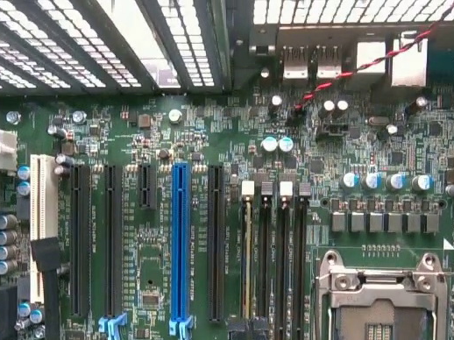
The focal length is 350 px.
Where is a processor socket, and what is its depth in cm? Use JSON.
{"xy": [381, 318], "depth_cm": 19.7}
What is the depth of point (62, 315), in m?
0.212
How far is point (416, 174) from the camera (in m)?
0.197
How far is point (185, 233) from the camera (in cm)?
19.7
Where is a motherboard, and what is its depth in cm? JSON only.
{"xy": [201, 213], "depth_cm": 20.5}
